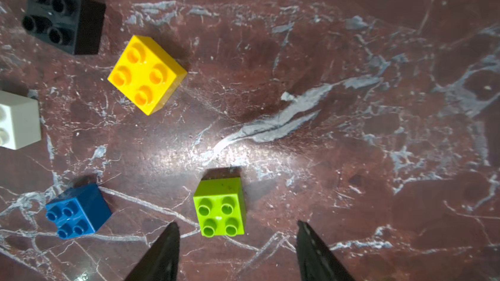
Input: From the camera's view, does putting your hand on the right side of the lime green brick at (219, 194) and pushing move the lime green brick at (219, 194) toward the small blue brick at (78, 212)?
Output: yes
Input: If the small blue brick at (78, 212) drifted to the right in the image, would it gain clearance from the lime green brick at (219, 194)?
Output: no
